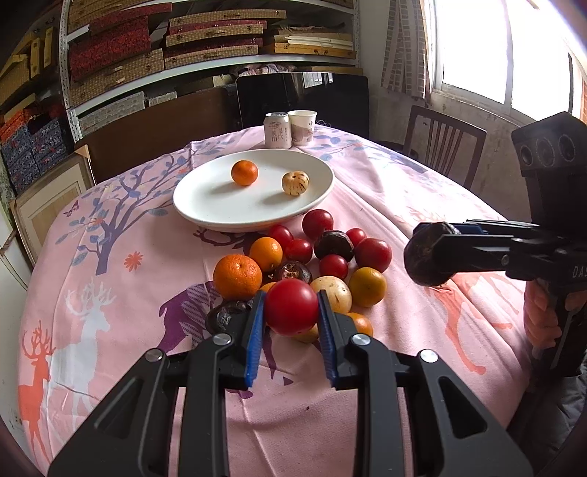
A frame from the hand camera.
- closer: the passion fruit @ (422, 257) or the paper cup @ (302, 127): passion fruit
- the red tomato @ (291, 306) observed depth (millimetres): 102
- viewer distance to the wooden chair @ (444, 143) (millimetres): 713
